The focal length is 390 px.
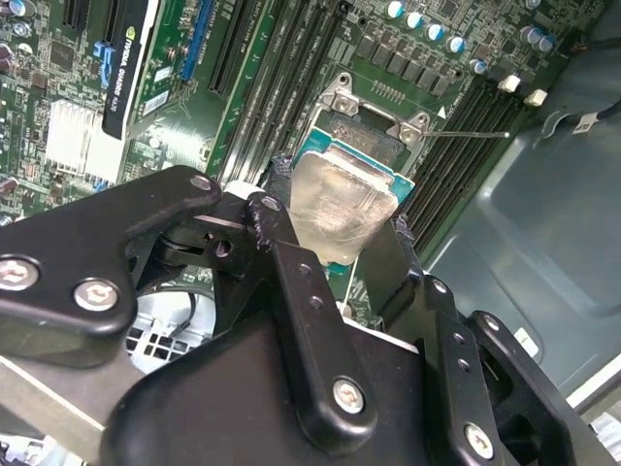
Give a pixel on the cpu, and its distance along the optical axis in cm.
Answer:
(342,206), 14.6 cm

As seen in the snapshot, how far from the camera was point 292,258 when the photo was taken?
0.088 meters

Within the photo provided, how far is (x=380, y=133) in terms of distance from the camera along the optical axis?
244 mm

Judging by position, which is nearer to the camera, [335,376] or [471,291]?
[335,376]

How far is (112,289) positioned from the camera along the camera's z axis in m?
0.062

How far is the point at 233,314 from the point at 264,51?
6.76 inches

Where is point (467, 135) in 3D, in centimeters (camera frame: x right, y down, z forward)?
(8.9, -5.4, 21.4)

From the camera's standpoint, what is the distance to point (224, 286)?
10.7 cm

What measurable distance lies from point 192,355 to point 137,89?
0.458 feet

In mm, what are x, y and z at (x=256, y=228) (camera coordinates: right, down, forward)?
(-13, -1, 99)

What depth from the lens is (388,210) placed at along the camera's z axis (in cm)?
14.8

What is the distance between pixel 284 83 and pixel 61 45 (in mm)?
127

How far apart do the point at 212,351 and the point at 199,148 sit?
205 millimetres

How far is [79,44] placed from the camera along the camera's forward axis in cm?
21.6

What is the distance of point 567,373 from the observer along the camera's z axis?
164 mm

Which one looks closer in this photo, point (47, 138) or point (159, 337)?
point (47, 138)

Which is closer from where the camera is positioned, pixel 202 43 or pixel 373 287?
pixel 373 287

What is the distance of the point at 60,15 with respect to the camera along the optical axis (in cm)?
20.9
